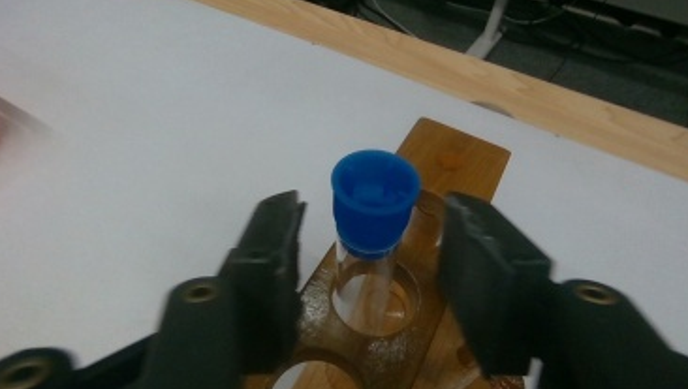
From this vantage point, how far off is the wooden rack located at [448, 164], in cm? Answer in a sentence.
The wooden rack located at [448, 164] appears at a camera distance of 13.9 centimetres.
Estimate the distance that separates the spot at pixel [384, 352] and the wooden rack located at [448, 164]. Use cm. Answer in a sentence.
The vector from the spot at pixel [384, 352] to the wooden rack located at [448, 164] has a length of 6.9 centimetres.
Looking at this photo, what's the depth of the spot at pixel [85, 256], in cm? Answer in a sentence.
From where the picture was taken, the spot at pixel [85, 256] is about 19.9 centimetres away.
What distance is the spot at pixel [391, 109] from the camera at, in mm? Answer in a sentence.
The depth of the spot at pixel [391, 109] is 291 millimetres.
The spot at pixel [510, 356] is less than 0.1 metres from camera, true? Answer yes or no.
Yes
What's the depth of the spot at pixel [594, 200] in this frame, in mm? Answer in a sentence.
In camera coordinates, the spot at pixel [594, 200] has a depth of 250 millimetres.
